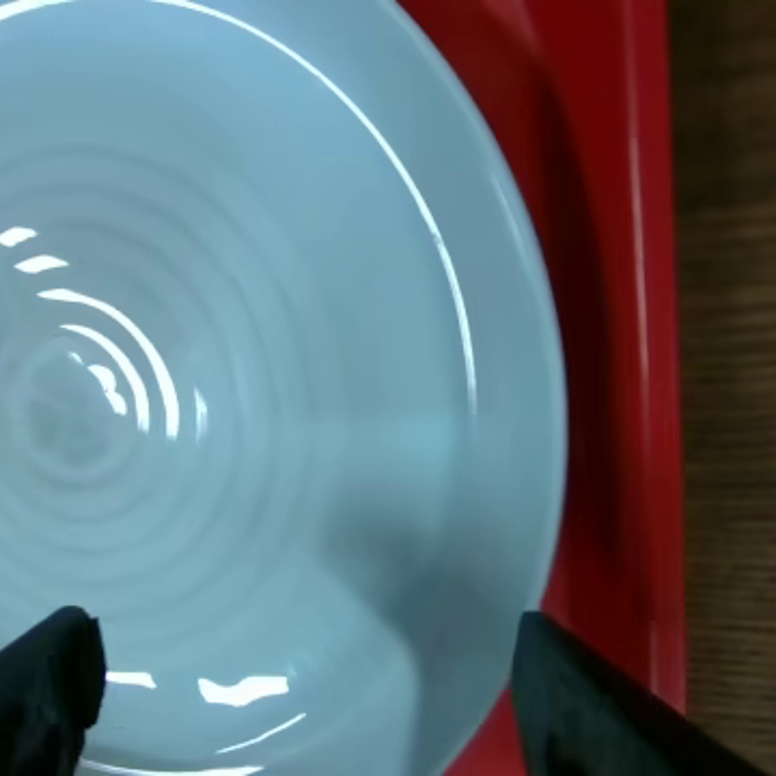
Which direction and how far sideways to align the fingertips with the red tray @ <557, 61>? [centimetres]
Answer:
4.0 right
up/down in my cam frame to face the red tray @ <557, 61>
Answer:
up
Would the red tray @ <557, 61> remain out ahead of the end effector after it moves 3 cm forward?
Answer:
yes
